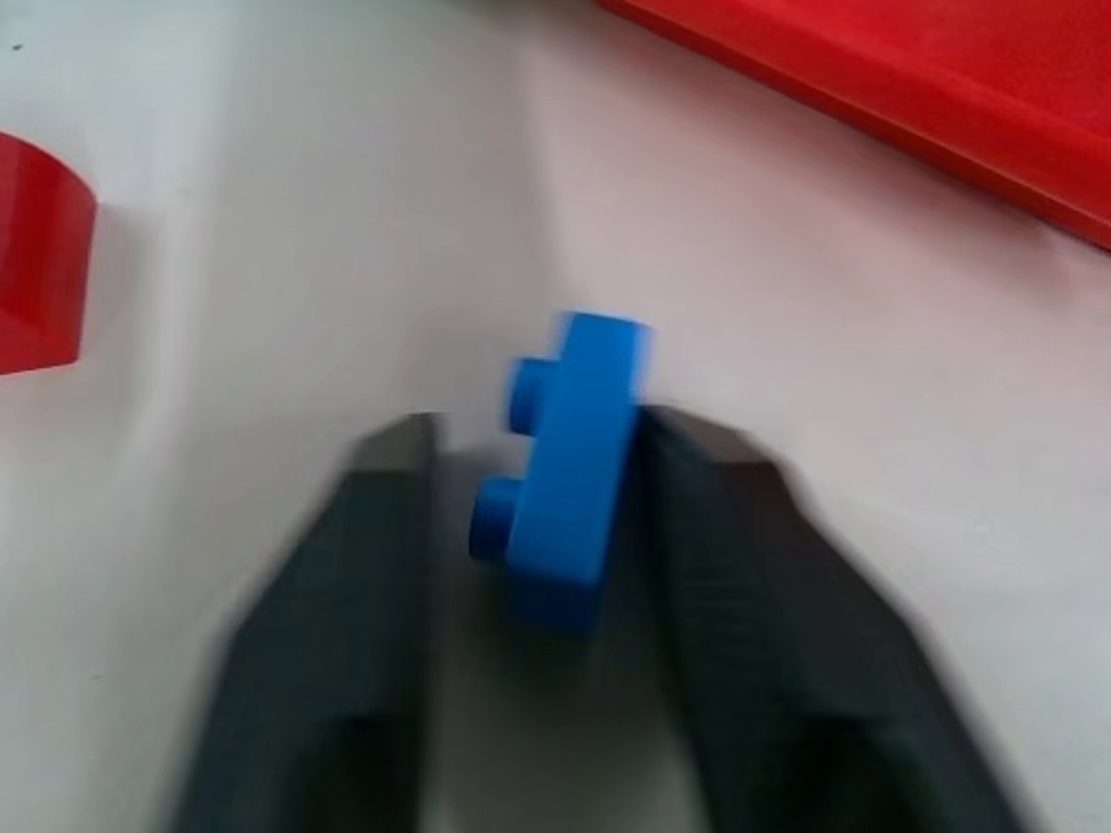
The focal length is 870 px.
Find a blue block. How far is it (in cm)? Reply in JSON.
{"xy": [540, 525], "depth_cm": 8.1}
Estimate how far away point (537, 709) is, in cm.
9.0
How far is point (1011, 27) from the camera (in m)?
0.097
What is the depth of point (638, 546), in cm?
9.7
